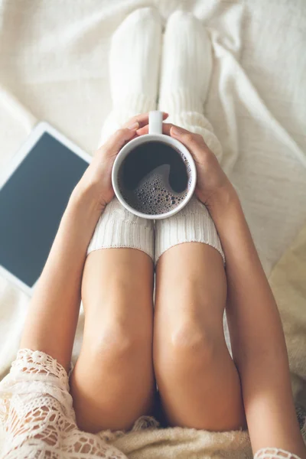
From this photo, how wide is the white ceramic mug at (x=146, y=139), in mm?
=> approx. 90 millimetres
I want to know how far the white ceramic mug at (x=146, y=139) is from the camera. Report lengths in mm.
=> approx. 710 millimetres
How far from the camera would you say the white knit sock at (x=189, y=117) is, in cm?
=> approx. 87.7 centimetres
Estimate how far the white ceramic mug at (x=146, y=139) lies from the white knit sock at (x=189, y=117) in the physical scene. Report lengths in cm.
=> approx. 18.5 centimetres
